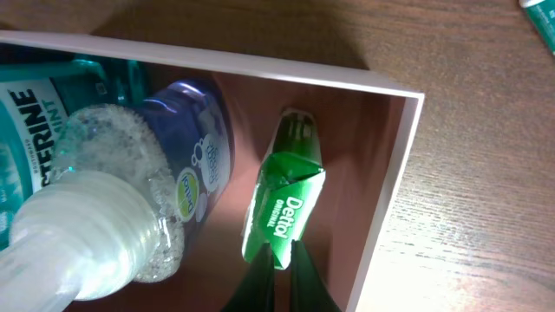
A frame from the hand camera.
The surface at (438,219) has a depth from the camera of 21 cm.
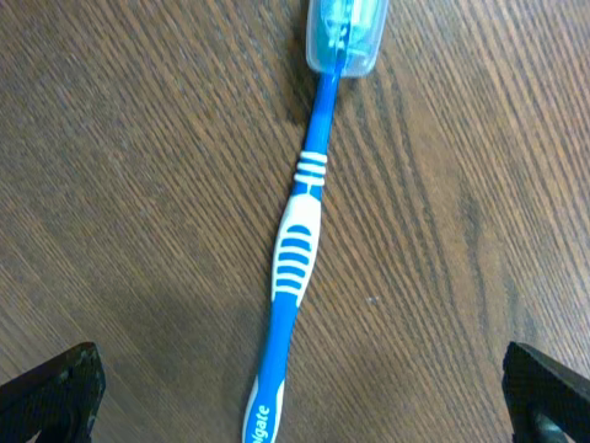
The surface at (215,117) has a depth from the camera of 13 cm.
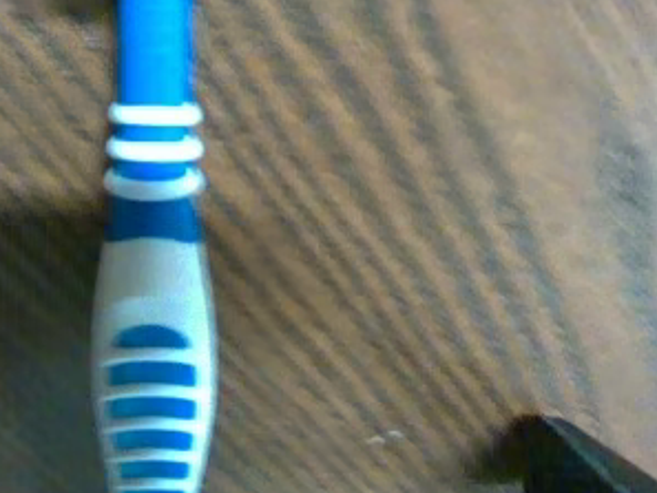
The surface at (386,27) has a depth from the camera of 8 cm.
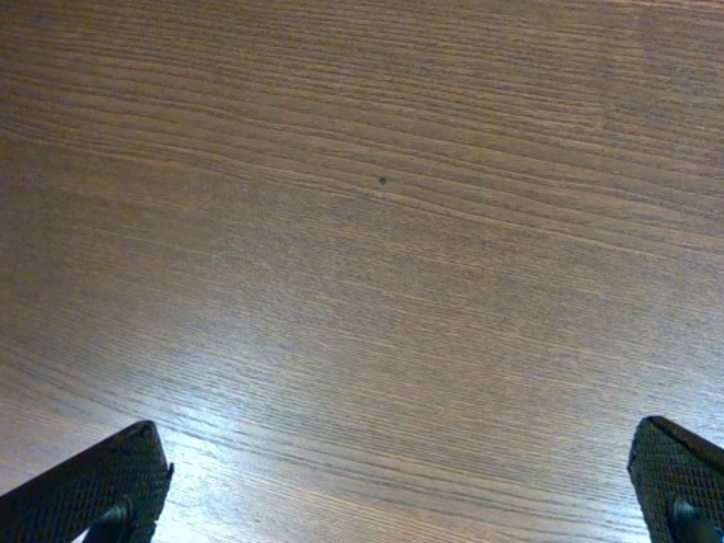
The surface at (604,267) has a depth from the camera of 22 cm.
